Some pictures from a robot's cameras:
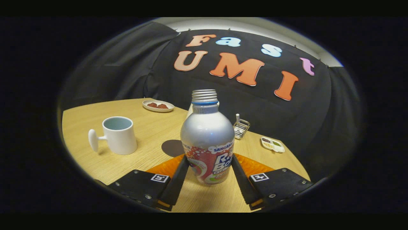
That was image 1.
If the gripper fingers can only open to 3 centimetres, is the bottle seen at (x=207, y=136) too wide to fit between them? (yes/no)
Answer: Yes
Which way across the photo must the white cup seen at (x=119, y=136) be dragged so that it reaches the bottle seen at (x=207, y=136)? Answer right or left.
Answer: right
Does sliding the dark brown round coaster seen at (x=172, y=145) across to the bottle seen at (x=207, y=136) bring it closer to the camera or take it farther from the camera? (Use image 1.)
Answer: closer
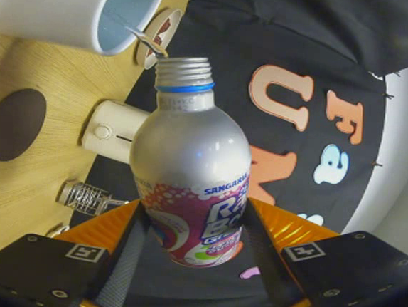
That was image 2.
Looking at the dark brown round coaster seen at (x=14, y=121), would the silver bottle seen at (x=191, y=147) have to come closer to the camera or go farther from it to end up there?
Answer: farther
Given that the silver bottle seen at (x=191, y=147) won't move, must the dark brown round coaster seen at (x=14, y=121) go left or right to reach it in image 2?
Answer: right
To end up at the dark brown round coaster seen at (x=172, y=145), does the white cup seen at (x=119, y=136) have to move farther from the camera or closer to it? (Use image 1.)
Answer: farther
